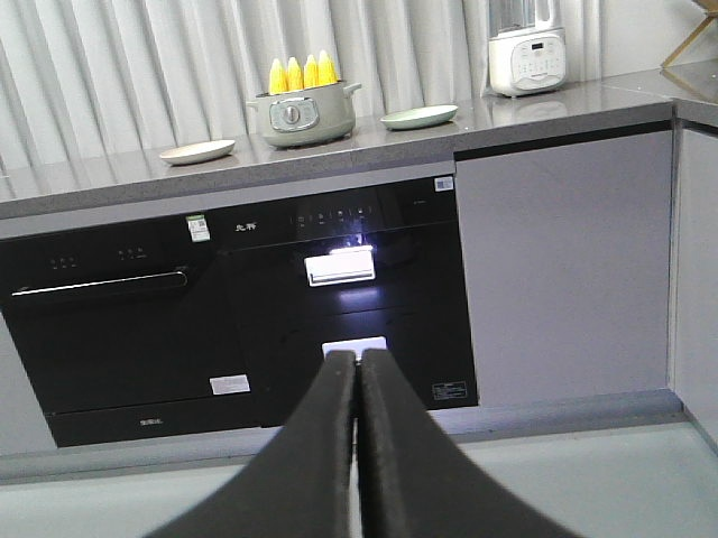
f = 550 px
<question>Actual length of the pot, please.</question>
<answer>About 0.24 metres.</answer>
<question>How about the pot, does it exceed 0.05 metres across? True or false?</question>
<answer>True.</answer>
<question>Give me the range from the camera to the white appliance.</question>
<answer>About 1.52 metres.</answer>
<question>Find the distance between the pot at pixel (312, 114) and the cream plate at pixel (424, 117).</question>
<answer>About 0.27 metres.</answer>
